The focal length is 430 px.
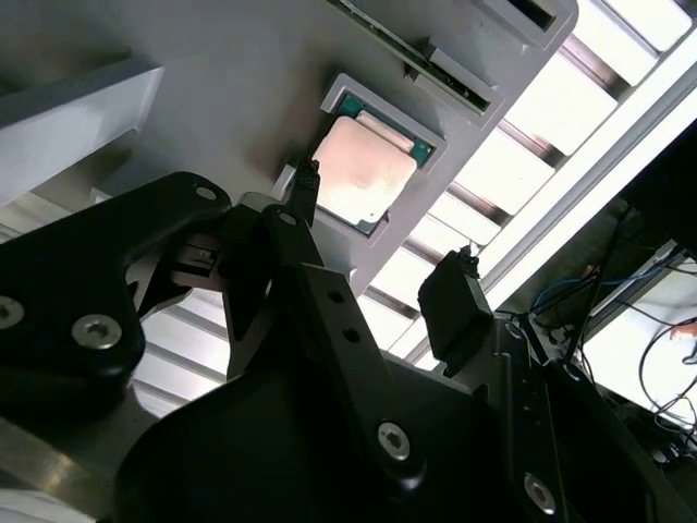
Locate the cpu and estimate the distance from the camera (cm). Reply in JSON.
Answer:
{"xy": [366, 167], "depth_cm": 19.7}

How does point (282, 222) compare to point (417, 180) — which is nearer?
point (282, 222)

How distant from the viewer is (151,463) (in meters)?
0.053

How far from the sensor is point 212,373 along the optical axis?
0.995 ft

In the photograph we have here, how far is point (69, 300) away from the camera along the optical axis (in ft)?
0.212

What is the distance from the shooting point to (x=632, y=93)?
19.8 centimetres

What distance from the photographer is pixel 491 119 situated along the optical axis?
199 millimetres

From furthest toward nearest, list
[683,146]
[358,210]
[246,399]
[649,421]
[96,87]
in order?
[649,421]
[683,146]
[358,210]
[96,87]
[246,399]

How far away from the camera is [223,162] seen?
0.698 feet

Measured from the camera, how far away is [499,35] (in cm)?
18.0

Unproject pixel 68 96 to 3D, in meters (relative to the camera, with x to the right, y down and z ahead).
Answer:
(-0.088, -0.051, 0.135)

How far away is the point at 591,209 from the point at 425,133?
108 millimetres

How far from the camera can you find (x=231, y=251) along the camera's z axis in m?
0.106

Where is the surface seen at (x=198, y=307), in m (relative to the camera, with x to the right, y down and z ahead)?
(-0.093, 0.030, 0.272)

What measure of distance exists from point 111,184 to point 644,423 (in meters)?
1.881

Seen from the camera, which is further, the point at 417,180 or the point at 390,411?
the point at 417,180

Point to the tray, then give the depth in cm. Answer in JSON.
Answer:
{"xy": [219, 87], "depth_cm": 19.4}

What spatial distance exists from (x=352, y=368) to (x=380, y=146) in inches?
5.47

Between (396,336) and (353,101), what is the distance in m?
0.154
